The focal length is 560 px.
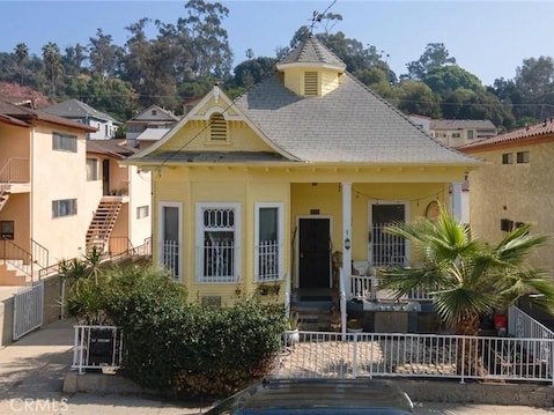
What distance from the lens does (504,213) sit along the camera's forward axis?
2096cm

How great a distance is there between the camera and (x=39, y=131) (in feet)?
71.9

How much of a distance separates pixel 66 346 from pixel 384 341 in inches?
315

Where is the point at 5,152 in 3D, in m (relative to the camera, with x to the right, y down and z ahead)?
(-10.13, -2.07, 21.17)

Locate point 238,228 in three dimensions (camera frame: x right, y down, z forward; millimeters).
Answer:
(-956, 524, 14035)

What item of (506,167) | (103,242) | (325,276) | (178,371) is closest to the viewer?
(178,371)

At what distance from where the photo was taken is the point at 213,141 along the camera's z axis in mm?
14391

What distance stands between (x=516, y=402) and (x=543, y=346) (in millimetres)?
1328

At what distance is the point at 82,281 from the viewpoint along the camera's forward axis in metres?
12.0

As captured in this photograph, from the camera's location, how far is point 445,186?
16.0 m

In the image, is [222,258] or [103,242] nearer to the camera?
[222,258]

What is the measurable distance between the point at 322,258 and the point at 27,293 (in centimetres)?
844

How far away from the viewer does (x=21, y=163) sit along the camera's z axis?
21.3 metres

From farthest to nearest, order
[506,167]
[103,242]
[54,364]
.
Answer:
[103,242]
[506,167]
[54,364]

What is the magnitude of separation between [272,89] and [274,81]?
1.63 feet

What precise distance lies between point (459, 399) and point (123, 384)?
251 inches

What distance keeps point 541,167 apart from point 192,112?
441 inches

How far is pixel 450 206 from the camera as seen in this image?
619 inches

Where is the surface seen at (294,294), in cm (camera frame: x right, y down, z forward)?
(49, 241, 1544)

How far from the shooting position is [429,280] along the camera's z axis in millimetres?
10228

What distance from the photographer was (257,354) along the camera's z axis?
1035 cm

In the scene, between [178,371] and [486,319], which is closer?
[178,371]

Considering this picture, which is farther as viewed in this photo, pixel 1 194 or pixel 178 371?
pixel 1 194
